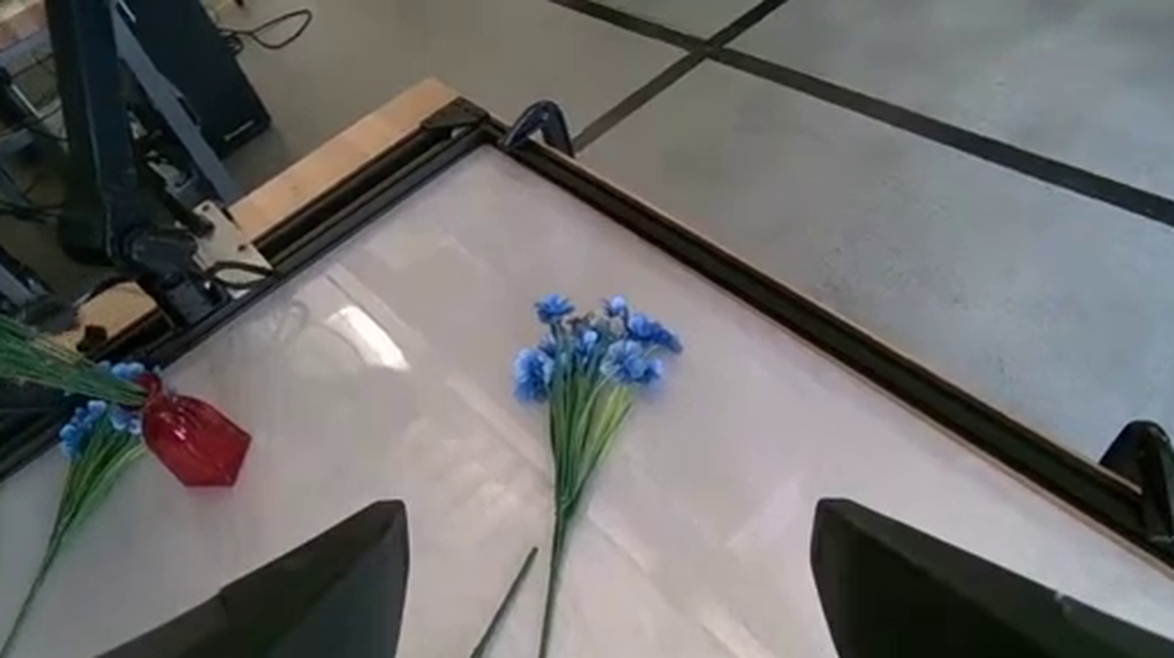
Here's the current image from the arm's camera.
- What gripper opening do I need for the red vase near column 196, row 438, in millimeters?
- Approximately 60 millimeters.
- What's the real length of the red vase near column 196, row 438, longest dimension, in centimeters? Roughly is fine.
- Approximately 9 centimeters.
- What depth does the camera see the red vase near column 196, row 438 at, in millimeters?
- Approximately 615 millimeters.
